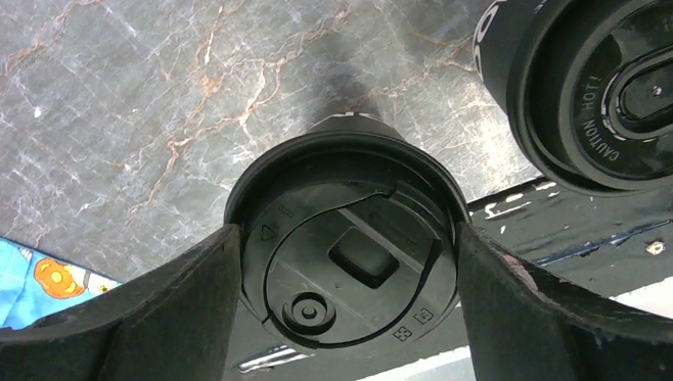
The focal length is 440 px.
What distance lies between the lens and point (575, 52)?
0.134m

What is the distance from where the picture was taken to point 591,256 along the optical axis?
12.09 inches

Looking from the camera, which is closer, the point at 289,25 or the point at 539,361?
the point at 539,361

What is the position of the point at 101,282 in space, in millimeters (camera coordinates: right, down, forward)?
(-167, 65, 322)

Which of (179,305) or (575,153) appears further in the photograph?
(575,153)

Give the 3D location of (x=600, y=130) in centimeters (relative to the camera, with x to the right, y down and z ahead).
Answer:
(9.0, -2.1, 14.6)

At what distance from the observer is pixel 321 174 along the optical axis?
14.0cm

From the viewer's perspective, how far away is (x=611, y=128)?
146mm

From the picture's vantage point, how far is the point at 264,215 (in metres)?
0.142

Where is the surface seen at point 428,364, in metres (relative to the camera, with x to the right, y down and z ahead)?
(0.074, 0.140, 0.355)

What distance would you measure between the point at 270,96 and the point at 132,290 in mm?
186

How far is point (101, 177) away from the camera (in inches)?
11.37

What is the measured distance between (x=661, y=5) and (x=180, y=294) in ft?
0.513

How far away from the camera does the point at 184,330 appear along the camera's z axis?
0.096 metres

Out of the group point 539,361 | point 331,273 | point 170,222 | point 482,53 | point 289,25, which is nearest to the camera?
point 539,361

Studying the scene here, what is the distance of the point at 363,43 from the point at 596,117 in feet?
0.463

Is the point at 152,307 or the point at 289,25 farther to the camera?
the point at 289,25

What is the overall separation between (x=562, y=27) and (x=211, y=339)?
142mm

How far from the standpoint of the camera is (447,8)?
0.241 metres

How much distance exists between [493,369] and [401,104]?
0.186 m

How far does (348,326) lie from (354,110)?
0.148m

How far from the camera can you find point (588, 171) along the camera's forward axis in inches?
5.96

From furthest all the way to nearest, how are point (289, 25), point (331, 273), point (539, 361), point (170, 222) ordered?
point (170, 222)
point (289, 25)
point (331, 273)
point (539, 361)
